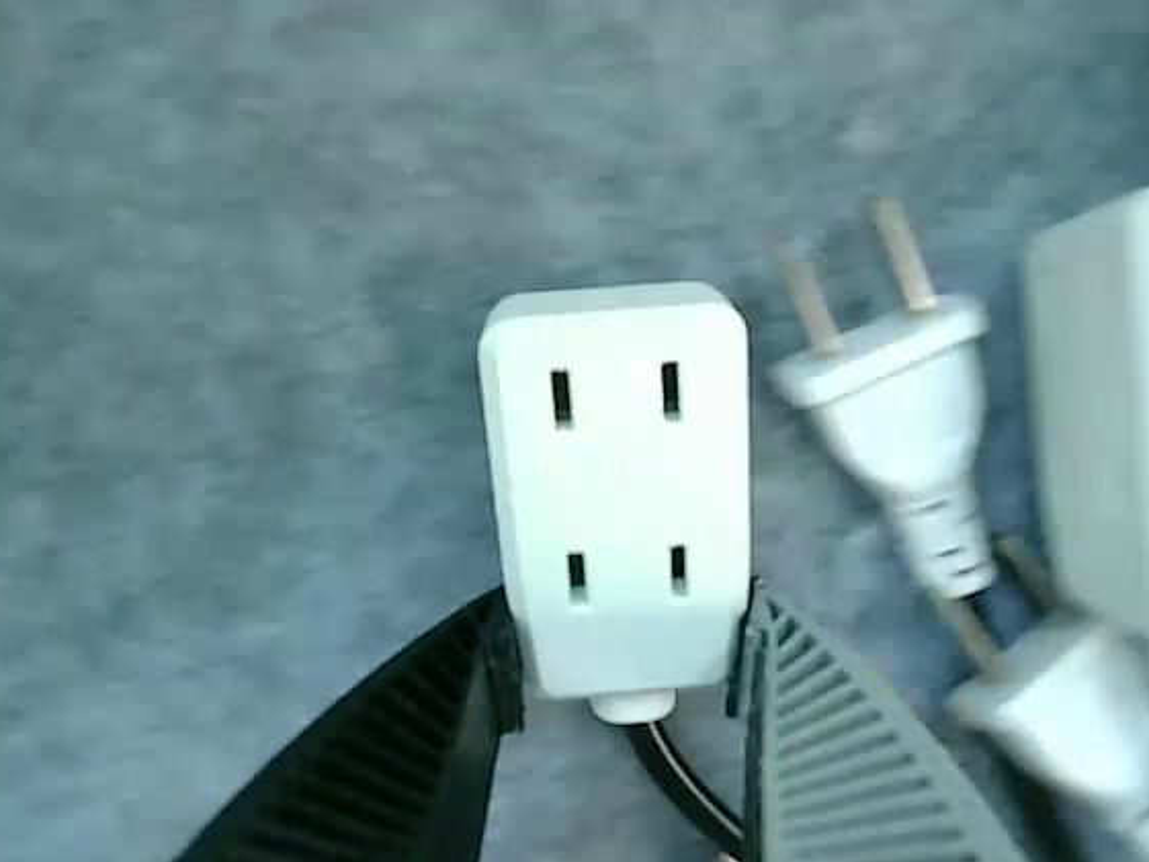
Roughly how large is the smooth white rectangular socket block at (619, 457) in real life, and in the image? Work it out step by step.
True size ≈ 6.1 cm
Endpoints: (608, 289), (638, 716)
Size in the image = √((638 − 608)² + (716 − 289)²) = 428 px
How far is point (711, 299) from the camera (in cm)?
11.1
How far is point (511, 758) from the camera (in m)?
0.146
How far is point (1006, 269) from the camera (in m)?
0.131
